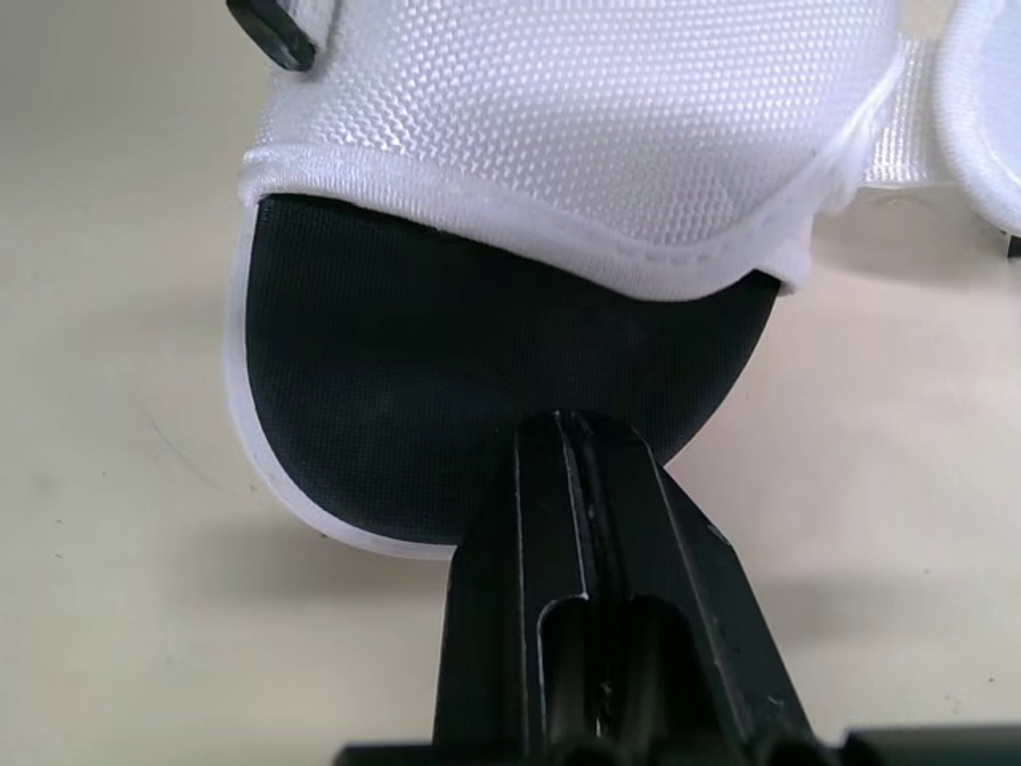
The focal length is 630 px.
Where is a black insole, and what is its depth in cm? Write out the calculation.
Location: (406, 342)
Edges: (248, 350), (699, 426)
Size in pixels = sqrt((699 - 248)^2 + (426 - 350)^2) = 457 px
Physical size: about 7.5 cm
Distance from the camera = focal length * physical size / size in pixels = 630 * 7.5 / 457 = 10.3 cm
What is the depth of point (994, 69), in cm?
9.8
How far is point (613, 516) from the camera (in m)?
0.07
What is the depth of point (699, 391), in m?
0.11
